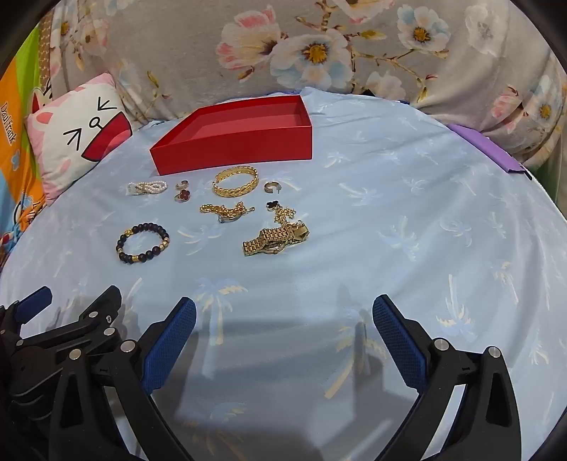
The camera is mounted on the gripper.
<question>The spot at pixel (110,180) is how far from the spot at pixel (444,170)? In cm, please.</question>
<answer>about 60.6 cm</answer>
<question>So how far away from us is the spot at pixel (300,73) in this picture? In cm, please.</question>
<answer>about 47.7 cm</answer>
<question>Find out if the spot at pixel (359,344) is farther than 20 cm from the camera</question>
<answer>no</answer>
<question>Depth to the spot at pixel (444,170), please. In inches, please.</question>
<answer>about 10.5 in</answer>
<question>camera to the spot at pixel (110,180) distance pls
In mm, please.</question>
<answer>about 327 mm</answer>
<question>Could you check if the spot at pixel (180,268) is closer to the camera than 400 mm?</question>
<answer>yes</answer>
